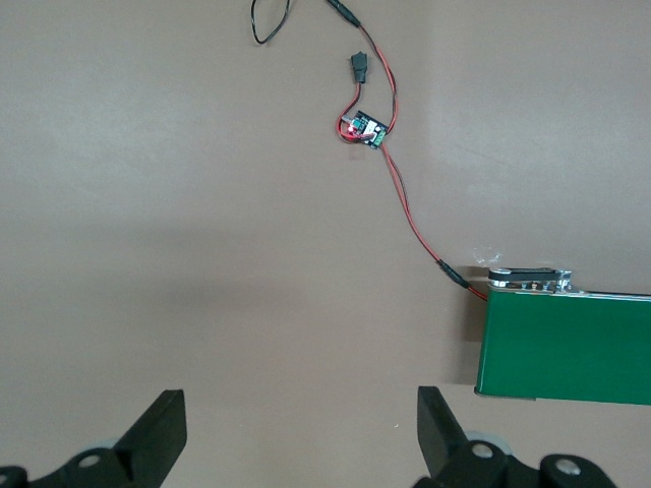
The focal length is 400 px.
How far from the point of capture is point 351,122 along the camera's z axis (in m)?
0.544

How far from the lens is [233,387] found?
2.063 ft

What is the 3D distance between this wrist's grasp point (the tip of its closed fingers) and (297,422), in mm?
522

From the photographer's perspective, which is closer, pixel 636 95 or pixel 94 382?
pixel 636 95

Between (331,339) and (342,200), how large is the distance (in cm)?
21.3

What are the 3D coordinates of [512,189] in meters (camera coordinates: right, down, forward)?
(0.264, -0.085, 0.564)

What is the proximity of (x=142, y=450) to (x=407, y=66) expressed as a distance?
548 mm

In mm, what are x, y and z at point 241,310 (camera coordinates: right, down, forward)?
(-134, 96, 606)

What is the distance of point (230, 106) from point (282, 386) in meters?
0.432

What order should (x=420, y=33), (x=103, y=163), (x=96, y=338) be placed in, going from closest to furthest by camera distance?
(x=420, y=33), (x=103, y=163), (x=96, y=338)

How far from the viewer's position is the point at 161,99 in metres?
0.553

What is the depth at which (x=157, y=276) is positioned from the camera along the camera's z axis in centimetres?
60.0

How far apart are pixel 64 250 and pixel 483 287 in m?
0.637

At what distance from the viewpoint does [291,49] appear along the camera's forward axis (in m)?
0.538

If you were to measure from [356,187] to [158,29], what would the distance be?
1.144 feet

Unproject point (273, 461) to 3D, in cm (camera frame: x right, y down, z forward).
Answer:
(-9.2, 35.3, 65.0)

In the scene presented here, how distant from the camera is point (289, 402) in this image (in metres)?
0.631

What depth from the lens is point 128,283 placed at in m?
0.602

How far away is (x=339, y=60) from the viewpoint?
53.9 cm

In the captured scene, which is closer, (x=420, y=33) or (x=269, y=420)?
(x=420, y=33)

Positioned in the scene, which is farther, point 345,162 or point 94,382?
point 94,382

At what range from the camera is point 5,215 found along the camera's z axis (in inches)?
23.10

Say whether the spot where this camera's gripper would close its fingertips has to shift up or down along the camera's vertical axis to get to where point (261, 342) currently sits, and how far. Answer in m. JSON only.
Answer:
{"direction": "down", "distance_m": 0.084}

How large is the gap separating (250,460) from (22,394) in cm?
38.7

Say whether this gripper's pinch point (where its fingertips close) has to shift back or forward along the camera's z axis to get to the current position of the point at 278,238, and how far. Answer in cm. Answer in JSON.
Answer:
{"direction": "forward", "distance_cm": 42.2}

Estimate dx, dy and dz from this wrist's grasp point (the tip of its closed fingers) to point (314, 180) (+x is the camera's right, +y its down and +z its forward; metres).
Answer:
(-0.010, -0.160, 0.405)

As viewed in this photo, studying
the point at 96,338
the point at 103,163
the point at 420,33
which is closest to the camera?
the point at 420,33
